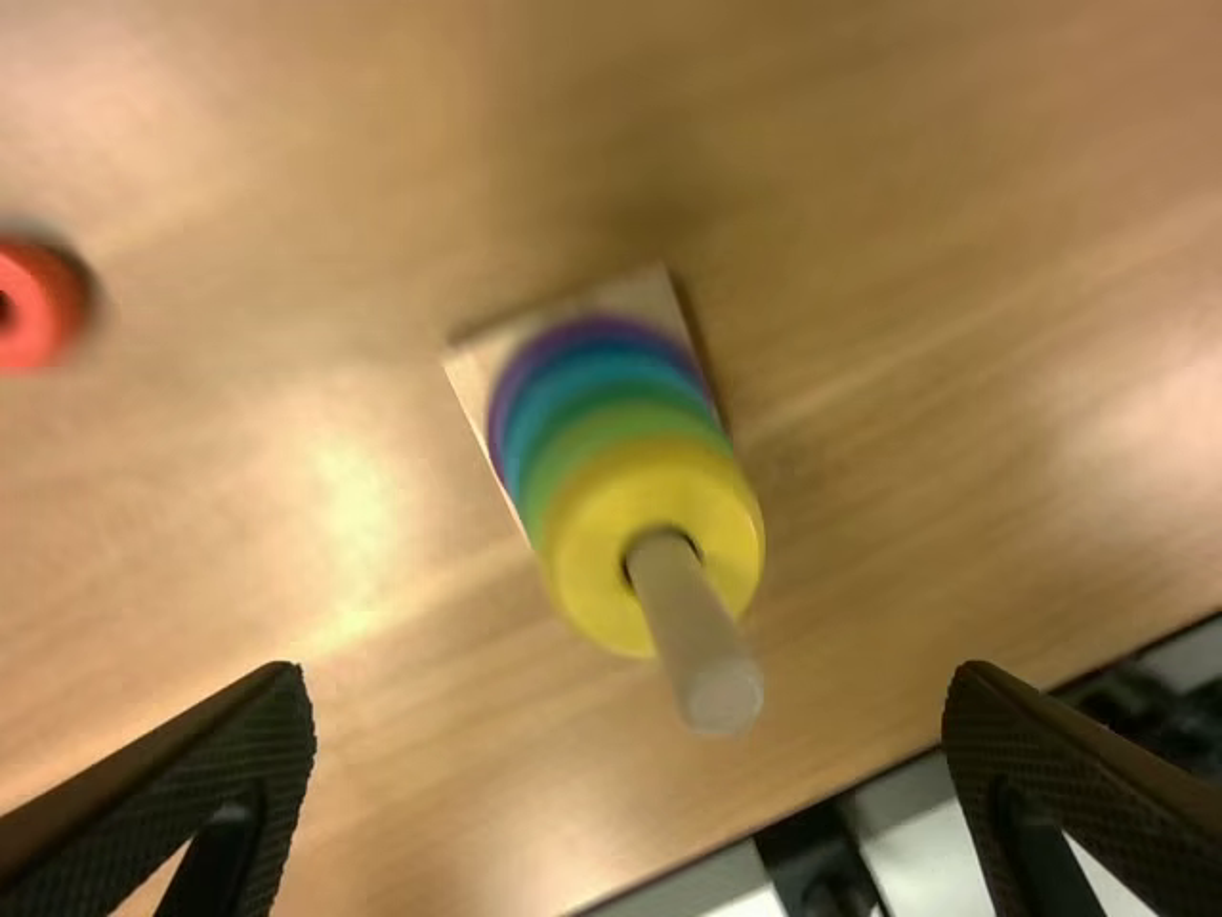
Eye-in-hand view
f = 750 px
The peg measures 0.5 inches across.
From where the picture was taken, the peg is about 4.6 inches away.
